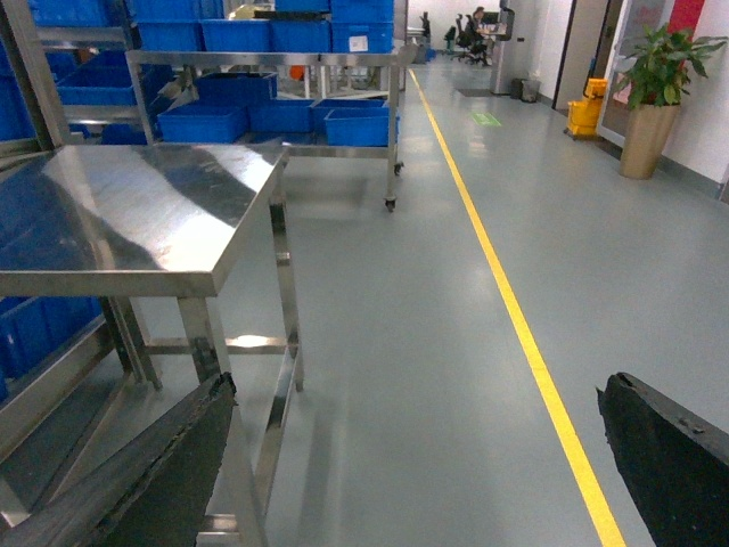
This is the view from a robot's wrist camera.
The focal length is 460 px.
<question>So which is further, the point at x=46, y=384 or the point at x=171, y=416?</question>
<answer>the point at x=46, y=384</answer>
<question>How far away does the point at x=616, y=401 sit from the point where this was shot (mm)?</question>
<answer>96 mm</answer>
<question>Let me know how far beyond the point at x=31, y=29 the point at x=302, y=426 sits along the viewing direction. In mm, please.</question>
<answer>377 mm</answer>
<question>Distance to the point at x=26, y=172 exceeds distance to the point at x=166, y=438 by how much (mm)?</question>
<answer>847 mm</answer>
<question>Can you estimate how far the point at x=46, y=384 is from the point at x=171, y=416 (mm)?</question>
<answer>1319 mm</answer>
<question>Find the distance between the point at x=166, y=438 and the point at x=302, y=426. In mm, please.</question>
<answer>1356 mm</answer>
